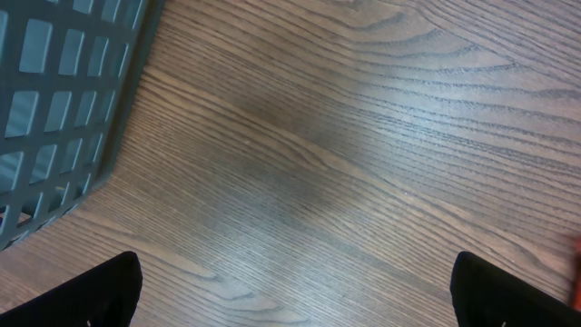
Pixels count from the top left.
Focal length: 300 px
### What lateral offset separates the grey basket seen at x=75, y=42 from the gripper's fingertips, in centimetres? Number only. Positive means right.
-12.2

### Along the approach direction, how far is the grey basket past the fingertips, in centimetres? Number only.
10.7

